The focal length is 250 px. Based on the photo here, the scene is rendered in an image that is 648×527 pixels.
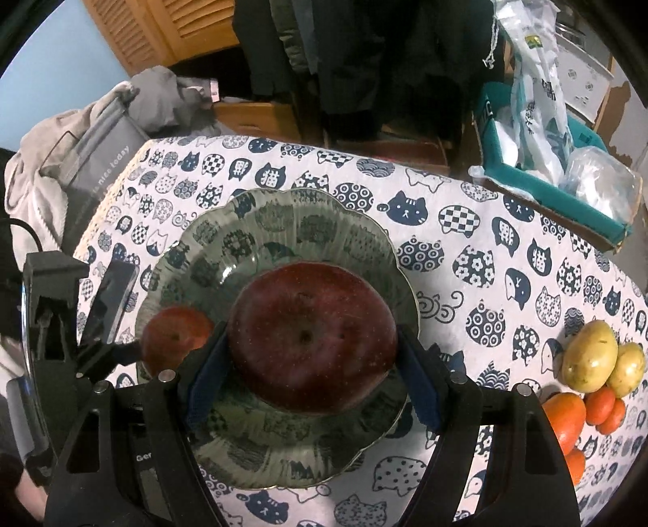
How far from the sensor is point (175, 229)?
0.295m

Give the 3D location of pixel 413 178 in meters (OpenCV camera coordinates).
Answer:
(0.100, -0.084, 0.226)

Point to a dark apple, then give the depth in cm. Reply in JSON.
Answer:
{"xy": [312, 336], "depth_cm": 8.3}

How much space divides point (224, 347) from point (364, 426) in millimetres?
129

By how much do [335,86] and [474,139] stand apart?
0.253 metres

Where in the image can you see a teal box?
(567, 190)

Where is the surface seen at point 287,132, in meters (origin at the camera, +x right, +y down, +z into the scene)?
(-0.077, -0.386, 0.673)

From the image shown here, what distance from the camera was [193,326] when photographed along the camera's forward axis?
6.88 inches

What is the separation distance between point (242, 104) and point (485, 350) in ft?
2.693

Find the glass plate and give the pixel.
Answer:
(324, 211)

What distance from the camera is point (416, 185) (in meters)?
0.224

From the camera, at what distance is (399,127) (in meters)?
0.597

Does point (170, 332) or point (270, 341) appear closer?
point (270, 341)

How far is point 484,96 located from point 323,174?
1.149ft

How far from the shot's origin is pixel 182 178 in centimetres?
32.0

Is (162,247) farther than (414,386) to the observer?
Yes

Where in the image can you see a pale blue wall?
(53, 53)

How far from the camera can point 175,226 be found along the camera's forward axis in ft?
0.972

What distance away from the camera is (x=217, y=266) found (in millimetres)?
261

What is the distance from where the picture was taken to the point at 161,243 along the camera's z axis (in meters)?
0.292

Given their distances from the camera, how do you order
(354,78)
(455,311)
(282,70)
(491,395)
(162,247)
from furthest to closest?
(282,70) → (354,78) → (162,247) → (455,311) → (491,395)
